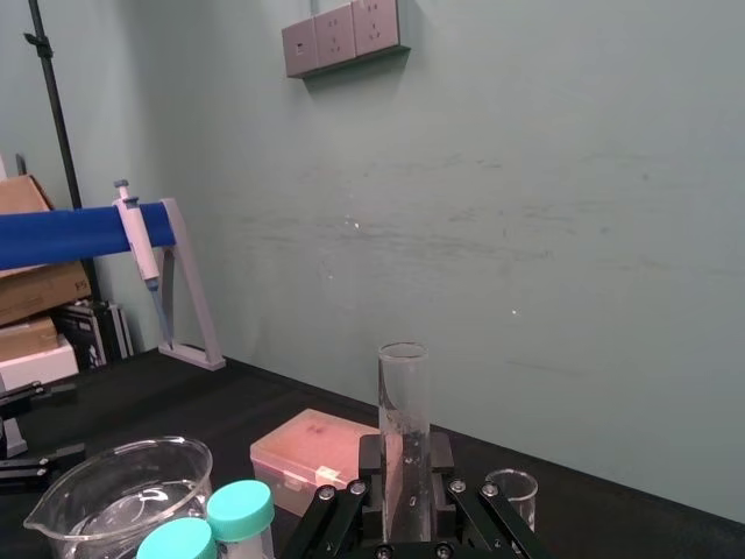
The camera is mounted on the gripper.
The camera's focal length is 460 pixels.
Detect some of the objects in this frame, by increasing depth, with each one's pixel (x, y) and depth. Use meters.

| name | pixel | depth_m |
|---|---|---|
| teal-capped plastic bottle | [240, 514] | 0.237 |
| glass beaker | [104, 507] | 0.293 |
| small clear glass | [520, 489] | 0.366 |
| pipette | [130, 214] | 0.650 |
| pink power outlet | [376, 22] | 0.740 |
| pipette stand | [211, 358] | 0.747 |
| pink power outlet | [334, 29] | 0.793 |
| pink power outlet | [299, 41] | 0.846 |
| white box | [52, 365] | 1.553 |
| cardboard box | [35, 335] | 1.565 |
| cardboard box | [26, 291] | 1.605 |

